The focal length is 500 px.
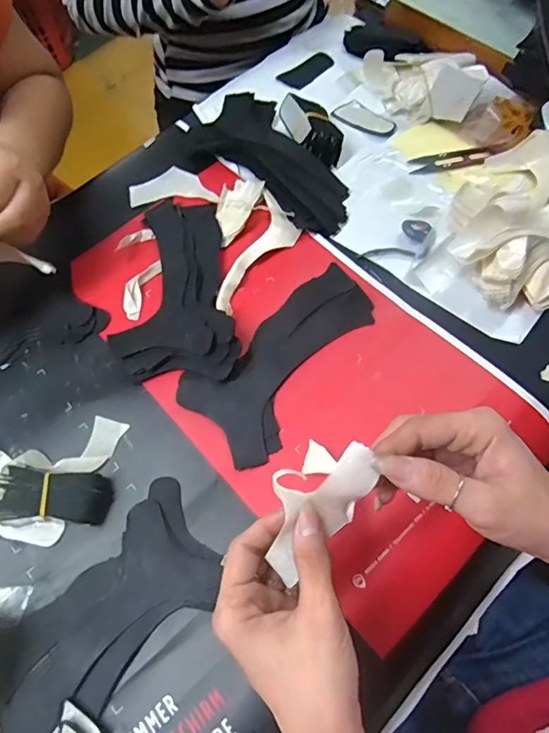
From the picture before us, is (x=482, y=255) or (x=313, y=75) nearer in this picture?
(x=482, y=255)

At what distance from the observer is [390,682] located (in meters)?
0.446

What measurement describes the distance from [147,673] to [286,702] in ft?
0.501

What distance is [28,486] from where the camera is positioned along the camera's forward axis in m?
0.384

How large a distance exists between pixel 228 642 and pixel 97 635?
15.5 centimetres

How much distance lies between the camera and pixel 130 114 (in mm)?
1700

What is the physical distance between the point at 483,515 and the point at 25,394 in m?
0.390

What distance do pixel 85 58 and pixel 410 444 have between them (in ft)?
6.013

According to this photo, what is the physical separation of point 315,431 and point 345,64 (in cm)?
46.0

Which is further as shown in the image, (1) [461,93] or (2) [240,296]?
(1) [461,93]

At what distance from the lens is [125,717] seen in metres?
0.348

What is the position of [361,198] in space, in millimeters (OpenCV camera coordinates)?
(91, -175, 525)

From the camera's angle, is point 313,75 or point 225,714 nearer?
point 225,714

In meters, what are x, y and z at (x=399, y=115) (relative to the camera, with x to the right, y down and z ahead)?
(0.140, -0.283, 0.567)

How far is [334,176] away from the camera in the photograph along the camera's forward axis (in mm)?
532

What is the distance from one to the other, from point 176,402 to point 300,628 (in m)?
0.228

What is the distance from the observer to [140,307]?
48.4cm

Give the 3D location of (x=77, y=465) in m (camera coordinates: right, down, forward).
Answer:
(-0.159, 0.080, 0.406)

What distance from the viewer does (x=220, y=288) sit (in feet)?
1.577

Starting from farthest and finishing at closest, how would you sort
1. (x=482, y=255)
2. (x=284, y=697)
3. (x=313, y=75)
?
(x=313, y=75) > (x=482, y=255) > (x=284, y=697)

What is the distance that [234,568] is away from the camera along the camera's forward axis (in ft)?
0.922

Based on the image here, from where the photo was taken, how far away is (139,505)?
0.406 m

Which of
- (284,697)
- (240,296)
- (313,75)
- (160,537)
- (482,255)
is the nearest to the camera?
(284,697)
